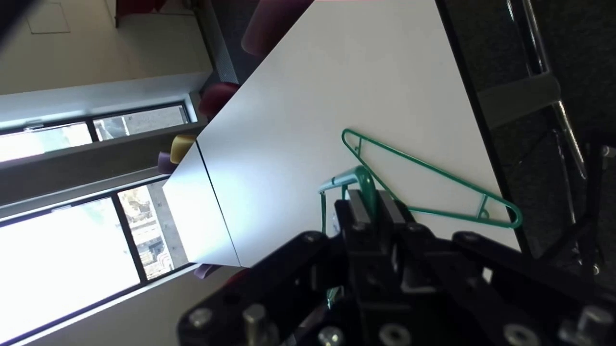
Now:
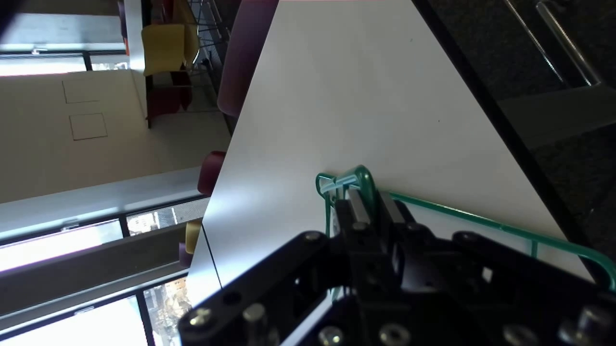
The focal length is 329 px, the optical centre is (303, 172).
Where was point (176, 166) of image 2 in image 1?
[149, 73]
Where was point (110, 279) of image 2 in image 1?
[87, 181]
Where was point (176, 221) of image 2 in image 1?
[147, 127]
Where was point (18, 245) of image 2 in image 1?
out of view
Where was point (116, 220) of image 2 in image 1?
[83, 123]
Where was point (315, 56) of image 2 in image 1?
[358, 42]
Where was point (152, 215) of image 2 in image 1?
[121, 120]
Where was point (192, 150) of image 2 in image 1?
[164, 57]
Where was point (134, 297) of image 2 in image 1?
[109, 198]
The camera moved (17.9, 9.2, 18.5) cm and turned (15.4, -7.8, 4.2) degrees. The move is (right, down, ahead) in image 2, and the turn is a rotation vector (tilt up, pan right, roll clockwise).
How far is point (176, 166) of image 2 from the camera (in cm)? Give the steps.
Same point in image 1: (149, 73)
Lens distortion: small
Without the rotation = (149, 73) rotated by (-15.4, 7.8, -4.2) degrees = (202, 176)
Shift in x = 202 - 176 = 26 px
Pixels from centre = 202 - 303 = -101 px
Depth = (focal length * move right - pixels from centre * move ahead) / shift = (329 * 17.9 - (-101) * 18.5) / 26 = (5889.1 - (-1868.5)) / 26 = 7757.6 / 26 = 298.4 cm
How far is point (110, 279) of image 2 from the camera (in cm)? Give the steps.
Same point in image 1: (87, 181)
Lens distortion: small
Without the rotation = (87, 181) rotated by (-15.4, 7.8, -4.2) degrees = (142, 282)
Shift in x = 142 - 110 = 32 px
Pixels from centre = 142 - 303 = -161 px
Depth = (focal length * move right - pixels from centre * move ahead) / shift = (329 * 17.9 - (-161) * 18.5) / 32 = (5889.1 - (-2978.5)) / 32 = 8867.6 / 32 = 277.1 cm
